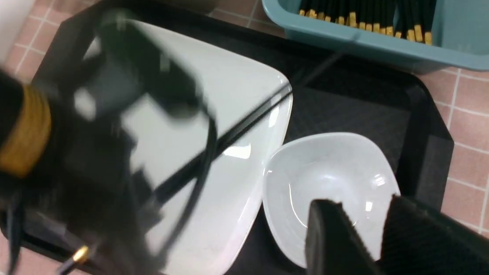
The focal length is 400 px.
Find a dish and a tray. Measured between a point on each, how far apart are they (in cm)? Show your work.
Dish: at (331, 166), depth ≈ 40.8 cm
Tray: at (366, 99), depth ≈ 43.6 cm
Gap in the image plane ≈ 8.4 cm
Depth gap = 43.6 - 40.8 = 2.8 cm
Distance = √(gap in the image plane² + depth gap²) = √(8.4² + 2.8²) = 8.9 cm
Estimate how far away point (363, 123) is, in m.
0.429
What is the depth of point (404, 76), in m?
0.432
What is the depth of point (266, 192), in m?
0.397
